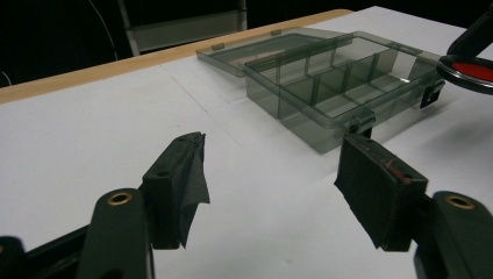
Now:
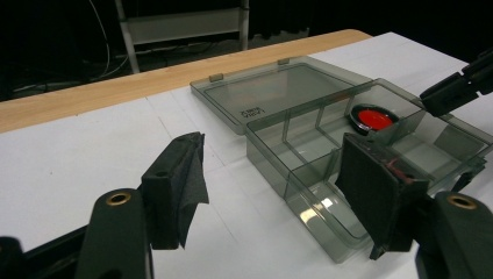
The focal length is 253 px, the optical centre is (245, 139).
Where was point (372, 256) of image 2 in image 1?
hidden
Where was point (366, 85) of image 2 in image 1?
[347, 36]
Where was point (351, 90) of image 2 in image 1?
[333, 40]
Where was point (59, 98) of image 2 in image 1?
[86, 73]
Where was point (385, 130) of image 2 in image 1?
[360, 64]
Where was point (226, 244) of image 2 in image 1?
[233, 148]
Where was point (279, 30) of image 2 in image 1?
hidden
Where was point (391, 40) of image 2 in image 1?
[374, 12]
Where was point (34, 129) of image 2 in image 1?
[71, 90]
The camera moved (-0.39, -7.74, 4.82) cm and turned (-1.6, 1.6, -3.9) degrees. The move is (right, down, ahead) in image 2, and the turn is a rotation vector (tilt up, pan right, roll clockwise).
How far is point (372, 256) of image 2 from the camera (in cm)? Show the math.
Same point in image 1: hidden, so can't triangulate
Estimated depth ≈ 17.5 cm
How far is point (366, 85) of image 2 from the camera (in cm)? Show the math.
Same point in image 1: (347, 36)
Lens distortion: small
With the camera's turn undone = (347, 36) rotated by (1.6, -1.6, 3.9) degrees = (347, 36)
Disparity in y = 36 - 85 = -49 px
Pixels from centre = 36 - 139 = -103 px
Depth = (focal length · move down - pixels from centre · move ahead) / disparity = (253 · (-7.74) - (-103) · 4.82) / (-49) = (-1958.22 - (-496.46)) / (-49) = -1461.76 / (-49) = 29.8 cm
